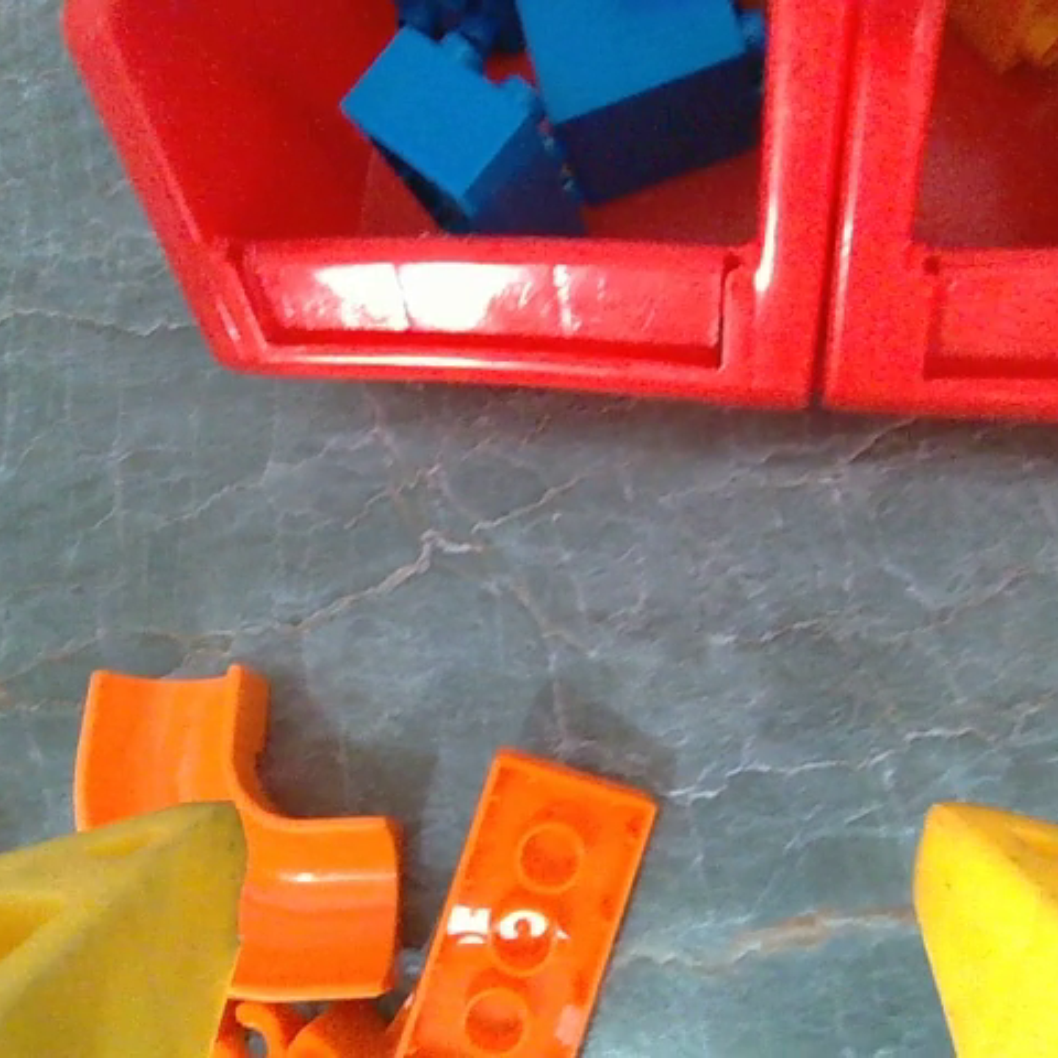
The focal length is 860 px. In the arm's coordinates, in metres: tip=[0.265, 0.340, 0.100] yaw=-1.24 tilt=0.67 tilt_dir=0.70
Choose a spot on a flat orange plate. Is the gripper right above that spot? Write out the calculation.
Flat orange plate: at (527, 915)
Spot straight below the gripper: (697, 762)
Offset right in the picture ≈ -0.030 m
Offset up in the picture ≈ -0.027 m
Picture right, in the arm's axes = (cos(yaw), sin(yaw)) = (cos(-1.24), sin(-1.24)) = (0.325, -0.946)
Picture up, in the arm's axes = (-sin(yaw), cos(yaw)) = (0.946, 0.325)
Move = offset right · picture right + offset up · picture up = -0.030 · (0.325, -0.946) + (-0.027) · (0.946, 0.325) = (-0.035, 0.020) m
Target = tip + move = (0.265, 0.340) + (-0.035, 0.020) = (0.230, 0.360) m
Distance to move = √((-0.035)² + 0.020²) = 0.040 m
Lined up (within 0.02 m)? 0.040 ≥ 0.02, so no
